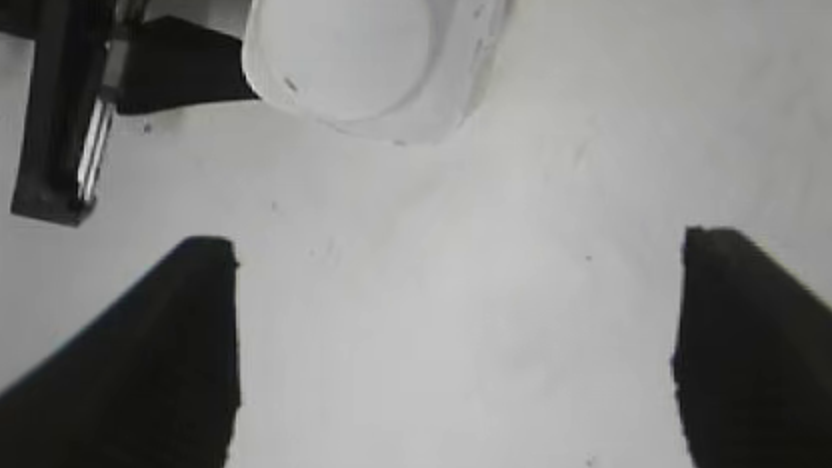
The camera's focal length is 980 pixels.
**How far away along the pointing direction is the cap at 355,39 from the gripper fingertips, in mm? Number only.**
101

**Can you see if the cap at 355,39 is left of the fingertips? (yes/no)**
Yes.

